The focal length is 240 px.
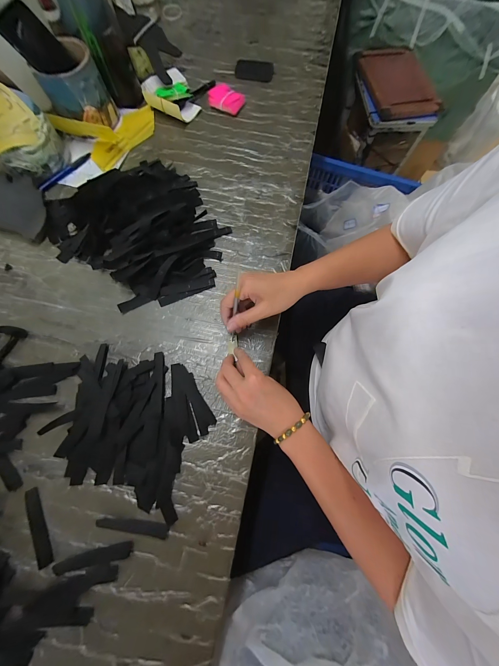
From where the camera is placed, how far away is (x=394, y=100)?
1017 mm

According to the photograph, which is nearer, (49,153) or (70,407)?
(70,407)

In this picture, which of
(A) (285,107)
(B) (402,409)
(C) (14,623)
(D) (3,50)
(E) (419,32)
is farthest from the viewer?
(E) (419,32)

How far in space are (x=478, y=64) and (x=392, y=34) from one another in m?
0.36

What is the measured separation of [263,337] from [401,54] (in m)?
1.36

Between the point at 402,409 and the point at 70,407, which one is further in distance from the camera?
the point at 70,407

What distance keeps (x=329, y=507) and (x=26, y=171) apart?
729 millimetres

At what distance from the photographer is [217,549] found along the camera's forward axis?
30.9cm

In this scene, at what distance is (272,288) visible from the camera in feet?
1.09

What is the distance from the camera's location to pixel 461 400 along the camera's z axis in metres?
0.16

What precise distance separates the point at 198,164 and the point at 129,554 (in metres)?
0.64

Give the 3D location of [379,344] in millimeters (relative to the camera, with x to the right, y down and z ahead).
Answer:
(122, 11, 230)

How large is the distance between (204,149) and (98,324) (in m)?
0.41

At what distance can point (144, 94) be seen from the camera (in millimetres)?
522

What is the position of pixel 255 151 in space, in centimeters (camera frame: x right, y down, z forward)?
(1.3, -37.4, 50.4)

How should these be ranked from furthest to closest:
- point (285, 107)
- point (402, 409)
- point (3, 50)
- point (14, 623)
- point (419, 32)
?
1. point (419, 32)
2. point (285, 107)
3. point (3, 50)
4. point (14, 623)
5. point (402, 409)

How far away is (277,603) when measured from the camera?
0.33 meters

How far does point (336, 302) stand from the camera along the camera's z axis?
504 mm

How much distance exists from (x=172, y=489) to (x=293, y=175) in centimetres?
58.2

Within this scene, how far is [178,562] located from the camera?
302 millimetres

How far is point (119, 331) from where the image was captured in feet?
1.29

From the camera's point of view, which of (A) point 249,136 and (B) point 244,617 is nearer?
(B) point 244,617

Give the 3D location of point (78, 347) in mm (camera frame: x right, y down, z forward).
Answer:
(-267, 23, 382)
